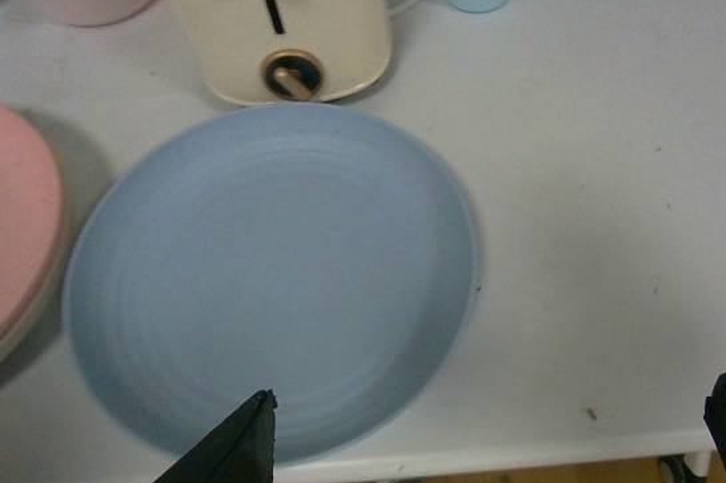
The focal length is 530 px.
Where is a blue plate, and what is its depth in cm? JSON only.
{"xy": [285, 252], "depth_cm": 32.0}
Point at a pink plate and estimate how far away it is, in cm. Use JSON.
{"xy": [33, 218], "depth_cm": 30.6}
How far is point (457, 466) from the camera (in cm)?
27.3
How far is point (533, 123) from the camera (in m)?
0.373
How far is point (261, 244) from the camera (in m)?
0.322
